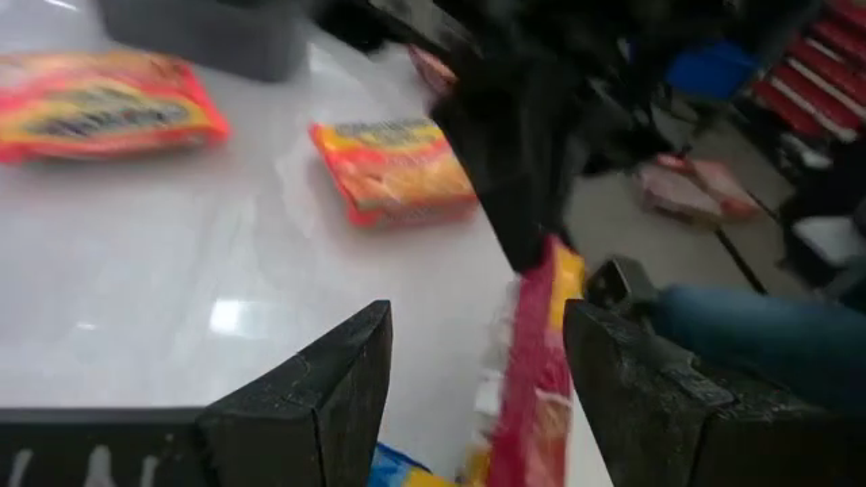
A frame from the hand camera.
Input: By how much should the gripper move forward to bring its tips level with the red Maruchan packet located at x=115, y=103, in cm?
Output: 21.8
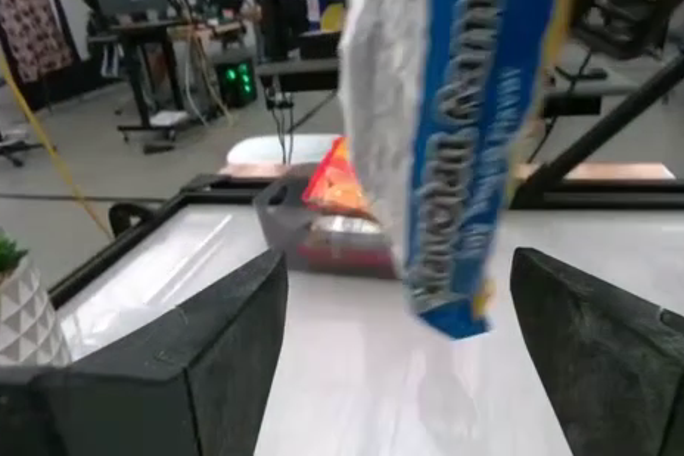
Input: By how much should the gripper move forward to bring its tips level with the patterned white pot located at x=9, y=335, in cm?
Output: 16.9
